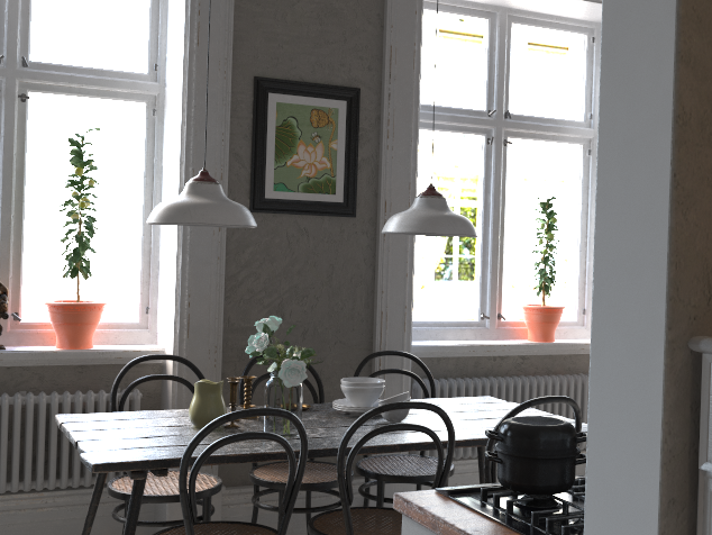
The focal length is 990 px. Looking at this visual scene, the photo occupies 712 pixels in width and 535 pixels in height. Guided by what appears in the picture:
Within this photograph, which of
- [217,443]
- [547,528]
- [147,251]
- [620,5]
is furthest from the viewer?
[147,251]

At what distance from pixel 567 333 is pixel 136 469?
3.24 metres

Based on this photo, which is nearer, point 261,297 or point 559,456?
point 559,456

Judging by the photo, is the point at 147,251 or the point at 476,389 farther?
the point at 476,389

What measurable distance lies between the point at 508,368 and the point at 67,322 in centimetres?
230

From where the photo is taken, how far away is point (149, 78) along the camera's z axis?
4794mm

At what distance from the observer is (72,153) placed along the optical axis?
4.54 meters

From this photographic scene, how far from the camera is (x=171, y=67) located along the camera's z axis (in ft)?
15.3

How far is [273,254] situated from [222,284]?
281 mm

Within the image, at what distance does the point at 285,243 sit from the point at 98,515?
1468 mm

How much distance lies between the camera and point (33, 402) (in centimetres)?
438

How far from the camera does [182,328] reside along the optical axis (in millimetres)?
4467

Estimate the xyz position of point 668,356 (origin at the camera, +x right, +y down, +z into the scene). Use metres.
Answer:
(0.42, 0.12, 1.32)

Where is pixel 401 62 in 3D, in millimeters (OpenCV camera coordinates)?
(221, -997, 4823)

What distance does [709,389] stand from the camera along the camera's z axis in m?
1.29

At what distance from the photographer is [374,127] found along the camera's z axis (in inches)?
189

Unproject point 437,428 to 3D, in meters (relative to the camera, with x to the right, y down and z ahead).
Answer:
(0.31, 0.60, 3.73)

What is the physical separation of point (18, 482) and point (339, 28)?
8.10 feet

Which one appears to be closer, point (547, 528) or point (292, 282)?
point (547, 528)

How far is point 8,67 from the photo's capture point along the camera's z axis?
4.54 metres

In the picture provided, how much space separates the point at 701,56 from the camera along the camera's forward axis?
1.32 metres

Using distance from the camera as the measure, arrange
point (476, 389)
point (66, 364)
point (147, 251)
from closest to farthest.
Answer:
point (66, 364), point (147, 251), point (476, 389)

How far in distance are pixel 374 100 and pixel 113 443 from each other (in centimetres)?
219
